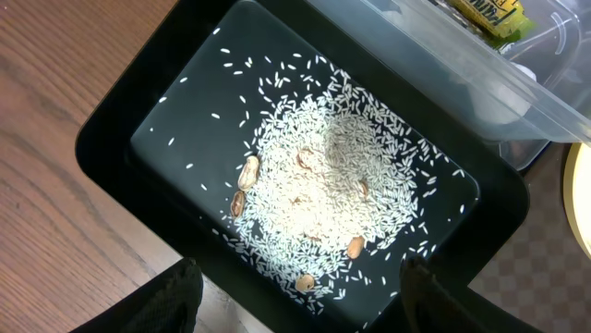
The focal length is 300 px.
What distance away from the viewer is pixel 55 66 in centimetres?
24.8

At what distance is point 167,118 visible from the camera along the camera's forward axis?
0.794 feet

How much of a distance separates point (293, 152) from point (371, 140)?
0.202ft

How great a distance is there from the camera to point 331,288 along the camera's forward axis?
23.9 centimetres

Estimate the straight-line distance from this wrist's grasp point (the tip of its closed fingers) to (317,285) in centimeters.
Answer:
15.8

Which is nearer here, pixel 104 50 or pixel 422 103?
pixel 422 103

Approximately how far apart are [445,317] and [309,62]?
8.17 inches

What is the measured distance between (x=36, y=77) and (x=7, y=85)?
2.6 centimetres

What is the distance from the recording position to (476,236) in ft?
0.706

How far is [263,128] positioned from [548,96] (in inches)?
6.84

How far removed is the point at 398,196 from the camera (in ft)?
0.767

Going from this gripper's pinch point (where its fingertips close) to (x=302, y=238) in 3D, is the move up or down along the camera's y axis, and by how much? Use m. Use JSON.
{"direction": "down", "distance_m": 0.022}

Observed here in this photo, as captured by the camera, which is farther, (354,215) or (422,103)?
(354,215)

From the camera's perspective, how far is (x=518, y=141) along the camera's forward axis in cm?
22.7

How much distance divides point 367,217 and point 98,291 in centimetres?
23.4

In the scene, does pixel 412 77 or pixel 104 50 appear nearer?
pixel 412 77

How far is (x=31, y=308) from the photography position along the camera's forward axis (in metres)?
0.255

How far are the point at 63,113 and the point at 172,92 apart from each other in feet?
0.318

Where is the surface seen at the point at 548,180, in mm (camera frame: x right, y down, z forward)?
(193, 11, 228)

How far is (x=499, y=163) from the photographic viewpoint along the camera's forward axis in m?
0.196

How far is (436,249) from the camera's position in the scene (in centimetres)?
23.4

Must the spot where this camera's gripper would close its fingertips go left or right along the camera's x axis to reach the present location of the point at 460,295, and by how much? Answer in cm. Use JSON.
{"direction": "right", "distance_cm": 3.7}

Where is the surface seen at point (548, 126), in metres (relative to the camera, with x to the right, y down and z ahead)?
(0.128, -0.021, 0.152)

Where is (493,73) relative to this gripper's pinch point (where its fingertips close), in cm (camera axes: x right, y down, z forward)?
(9.4, -7.8, 4.6)

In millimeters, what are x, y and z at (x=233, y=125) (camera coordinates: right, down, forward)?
(-51, -33, 239)
